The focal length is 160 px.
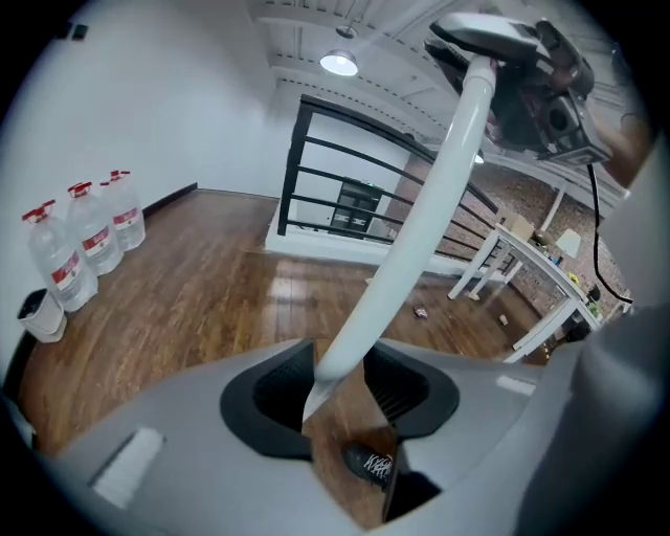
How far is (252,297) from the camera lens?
0.730 metres

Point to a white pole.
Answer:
(419, 226)

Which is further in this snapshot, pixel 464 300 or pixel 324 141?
pixel 464 300

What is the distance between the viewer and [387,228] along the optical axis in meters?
6.560

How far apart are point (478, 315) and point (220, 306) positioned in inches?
79.79

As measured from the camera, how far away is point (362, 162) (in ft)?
17.532

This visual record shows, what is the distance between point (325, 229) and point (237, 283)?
68.6 centimetres

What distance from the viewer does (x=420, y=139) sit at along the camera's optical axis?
5.022m

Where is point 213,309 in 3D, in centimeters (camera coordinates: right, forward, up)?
(-55.8, 60.0, -20.5)

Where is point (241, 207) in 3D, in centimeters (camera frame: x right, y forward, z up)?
(-103.2, 152.5, 62.0)

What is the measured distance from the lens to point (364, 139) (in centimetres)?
482.2

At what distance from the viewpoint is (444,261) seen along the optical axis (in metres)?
1.716

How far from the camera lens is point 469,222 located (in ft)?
11.369

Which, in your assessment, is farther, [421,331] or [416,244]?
[421,331]

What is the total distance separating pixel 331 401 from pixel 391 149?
7227mm

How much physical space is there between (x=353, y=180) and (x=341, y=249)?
0.510 m

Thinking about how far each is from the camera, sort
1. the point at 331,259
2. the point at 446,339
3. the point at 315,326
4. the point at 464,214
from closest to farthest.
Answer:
the point at 315,326, the point at 446,339, the point at 331,259, the point at 464,214

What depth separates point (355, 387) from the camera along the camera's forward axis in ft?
1.732
